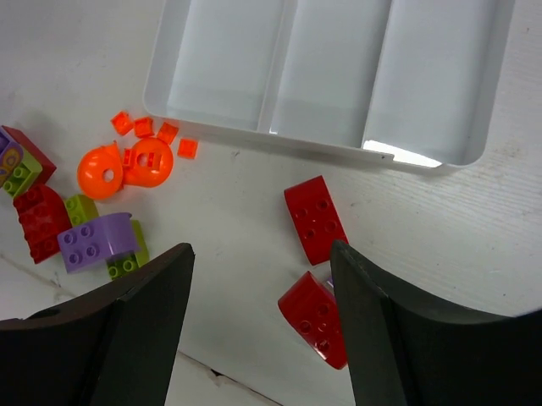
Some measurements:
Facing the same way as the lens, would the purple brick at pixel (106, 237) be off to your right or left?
left
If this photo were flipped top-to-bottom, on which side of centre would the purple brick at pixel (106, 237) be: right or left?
left
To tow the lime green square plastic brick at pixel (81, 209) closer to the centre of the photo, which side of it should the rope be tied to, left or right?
right
